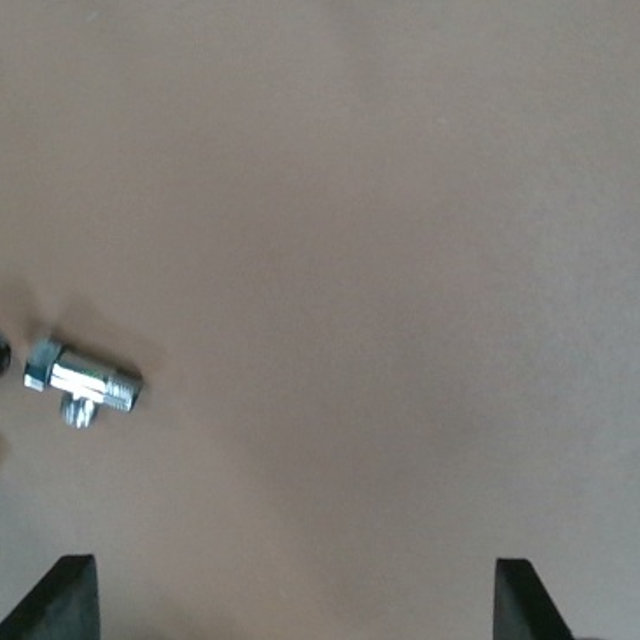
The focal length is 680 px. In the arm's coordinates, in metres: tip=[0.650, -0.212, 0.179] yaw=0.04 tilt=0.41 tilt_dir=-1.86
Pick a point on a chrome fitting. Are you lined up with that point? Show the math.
Chrome fitting: pixel (83, 380)
Spot straight below the gripper: (367, 295)
Offset right in the picture ≈ -0.148 m
Offset up in the picture ≈ -0.049 m
Picture right, in the arm's axes = (cos(yaw), sin(yaw)) = (cos(0.04), sin(0.04)) = (0.999, 0.040)
Picture up, in the arm's axes = (-sin(yaw), cos(yaw)) = (-0.040, 0.999)
Move = offset right * picture right + offset up * picture up = -0.148 * (0.999, 0.040) + (-0.049) * (-0.040, 0.999) = (-0.146, -0.055) m
Goal = tip + move = (0.650, -0.212) + (-0.146, -0.055) = (0.504, -0.267) m
Length of the move = sqrt((-0.146)^2 + (-0.055)^2) = 0.156 m
Lined up (within 0.02 m)? 0.156 >= 0.02, so no
